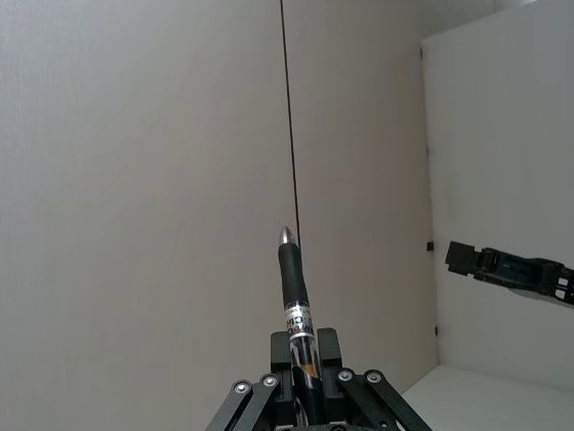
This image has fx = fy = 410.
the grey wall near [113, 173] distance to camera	0.380 m.
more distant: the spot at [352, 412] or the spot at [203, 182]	The spot at [203, 182].
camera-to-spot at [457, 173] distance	0.826 m.
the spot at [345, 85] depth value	0.678 m.
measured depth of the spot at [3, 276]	0.311 m.
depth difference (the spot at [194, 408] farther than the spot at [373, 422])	0.306 m.
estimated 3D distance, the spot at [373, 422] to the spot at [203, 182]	0.366 m.
